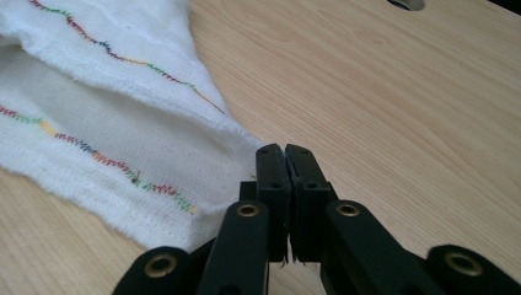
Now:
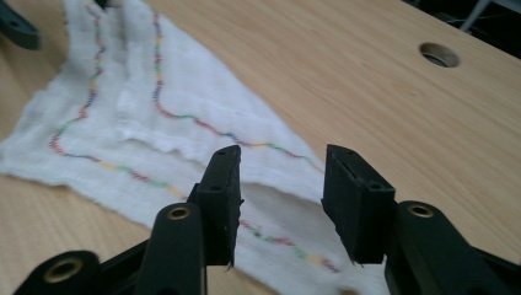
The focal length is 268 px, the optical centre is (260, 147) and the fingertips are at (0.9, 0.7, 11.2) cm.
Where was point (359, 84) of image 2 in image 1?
[318, 34]
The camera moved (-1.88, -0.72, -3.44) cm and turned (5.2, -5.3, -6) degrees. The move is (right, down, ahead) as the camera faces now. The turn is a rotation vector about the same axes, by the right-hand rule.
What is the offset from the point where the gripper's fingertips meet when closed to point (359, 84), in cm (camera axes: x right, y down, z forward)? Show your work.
In image 1: (318, 34)
Lens distortion: small
Without the rotation = (318, 34) rotated by (-5.2, 5.3, 6) degrees = (352, 67)
Parallax in y = 67 - 84 = -17 px
Pixels from centre = 67 - 147 = -80 px
Depth = (focal length * move down - pixels from centre * move ahead) / parallax = (268 * (-0.72) - (-80) * (-3.44)) / (-17) = (-192.96 - 275.2) / (-17) = -468.16 / (-17) = 27.5 cm
Right of the camera = (x - centre x) * depth / focal length = (359 - 260) * 27.5 / 268 = 10.2 cm
Down from the camera = (y - centre y) * depth / focal length = (84 - 147) * 27.5 / 268 = -6.5 cm
Offset = (right, down, depth) - fingertips = (10.2, -6.5, 27.5) - (0.9, 0.7, 11.2) = (9.3, -7.2, 16.3) cm
Between the fingers? no
